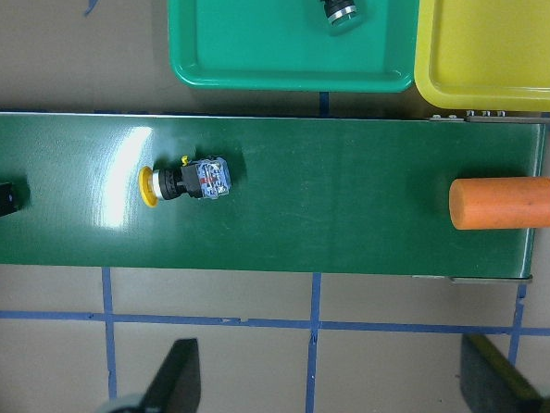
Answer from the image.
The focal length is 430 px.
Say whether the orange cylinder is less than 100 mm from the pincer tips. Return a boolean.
False

